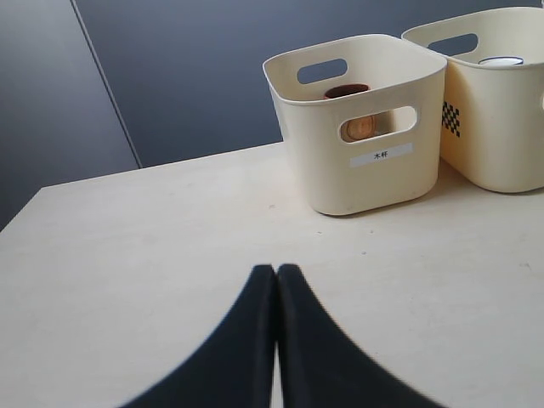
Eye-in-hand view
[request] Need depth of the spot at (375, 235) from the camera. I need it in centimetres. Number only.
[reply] 46.2
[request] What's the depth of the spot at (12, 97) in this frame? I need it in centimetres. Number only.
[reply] 102.5
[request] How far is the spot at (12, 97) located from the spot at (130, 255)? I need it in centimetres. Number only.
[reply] 74.0
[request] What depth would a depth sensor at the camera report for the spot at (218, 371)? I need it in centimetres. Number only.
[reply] 6.8
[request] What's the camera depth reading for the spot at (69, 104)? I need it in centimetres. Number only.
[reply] 104.8
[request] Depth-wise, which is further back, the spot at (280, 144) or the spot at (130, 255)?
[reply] spot at (280, 144)
